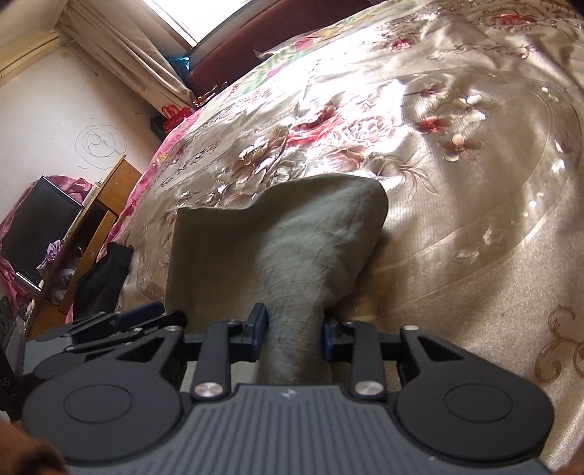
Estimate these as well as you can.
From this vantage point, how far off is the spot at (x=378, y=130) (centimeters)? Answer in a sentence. In camera coordinates, the spot at (x=378, y=130) has a depth of 26.1 cm.
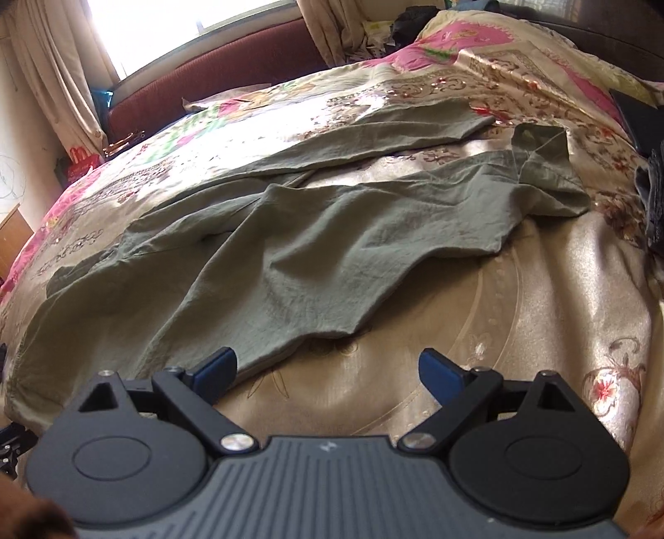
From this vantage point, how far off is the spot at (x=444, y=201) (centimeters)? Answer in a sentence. In camera coordinates, the spot at (x=444, y=201) has a depth of 28.4 cm.
